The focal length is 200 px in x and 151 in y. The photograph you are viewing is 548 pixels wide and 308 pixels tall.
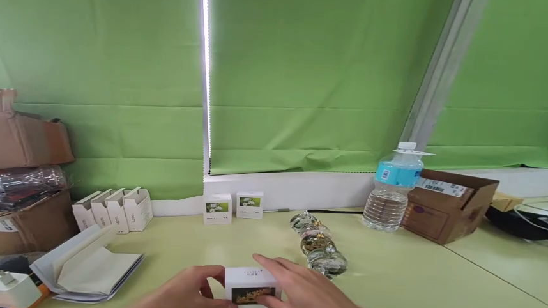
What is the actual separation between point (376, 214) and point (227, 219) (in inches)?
16.56

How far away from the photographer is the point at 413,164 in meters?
0.550

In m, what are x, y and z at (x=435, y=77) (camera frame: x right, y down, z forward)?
(0.465, -0.297, 0.714)

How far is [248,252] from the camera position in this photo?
432 millimetres

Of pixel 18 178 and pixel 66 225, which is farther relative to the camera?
pixel 66 225

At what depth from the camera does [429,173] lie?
64.4 centimetres

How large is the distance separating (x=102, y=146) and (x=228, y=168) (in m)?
0.371

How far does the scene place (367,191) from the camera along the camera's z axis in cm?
72.0

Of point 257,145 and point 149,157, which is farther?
point 257,145

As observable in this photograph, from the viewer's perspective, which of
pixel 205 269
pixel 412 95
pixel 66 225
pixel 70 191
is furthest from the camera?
pixel 412 95

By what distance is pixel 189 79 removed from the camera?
1.584ft

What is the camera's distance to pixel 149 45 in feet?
1.476

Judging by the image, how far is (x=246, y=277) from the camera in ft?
0.885

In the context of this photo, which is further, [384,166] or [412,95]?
[412,95]

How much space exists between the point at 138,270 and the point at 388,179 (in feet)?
2.066

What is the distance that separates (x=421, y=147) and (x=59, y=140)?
1.117m

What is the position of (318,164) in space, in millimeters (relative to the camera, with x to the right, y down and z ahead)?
(154, 53, 766)

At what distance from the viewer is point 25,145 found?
34.8 cm

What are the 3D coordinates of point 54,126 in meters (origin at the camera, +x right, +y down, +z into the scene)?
(-0.543, -0.092, 0.411)

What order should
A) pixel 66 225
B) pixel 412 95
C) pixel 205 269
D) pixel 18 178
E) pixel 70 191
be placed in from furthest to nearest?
1. pixel 412 95
2. pixel 70 191
3. pixel 66 225
4. pixel 18 178
5. pixel 205 269

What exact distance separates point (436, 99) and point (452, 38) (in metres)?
0.205

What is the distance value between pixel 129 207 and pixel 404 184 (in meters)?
0.689

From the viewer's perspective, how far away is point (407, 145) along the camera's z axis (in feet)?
1.804
